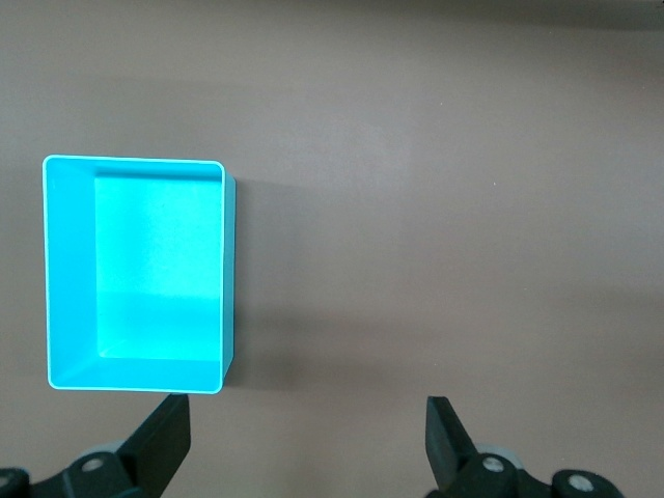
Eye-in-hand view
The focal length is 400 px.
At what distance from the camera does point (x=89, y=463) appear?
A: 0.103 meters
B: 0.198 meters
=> A
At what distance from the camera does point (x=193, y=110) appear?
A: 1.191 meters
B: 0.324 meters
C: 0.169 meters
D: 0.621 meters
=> D
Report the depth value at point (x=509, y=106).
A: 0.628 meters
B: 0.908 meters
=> A
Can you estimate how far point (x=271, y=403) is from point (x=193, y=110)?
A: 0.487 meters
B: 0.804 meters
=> A
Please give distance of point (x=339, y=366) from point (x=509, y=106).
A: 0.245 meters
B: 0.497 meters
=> B
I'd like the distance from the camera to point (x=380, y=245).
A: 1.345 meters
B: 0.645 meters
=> B
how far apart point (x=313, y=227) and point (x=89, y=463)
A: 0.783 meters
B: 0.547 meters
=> B
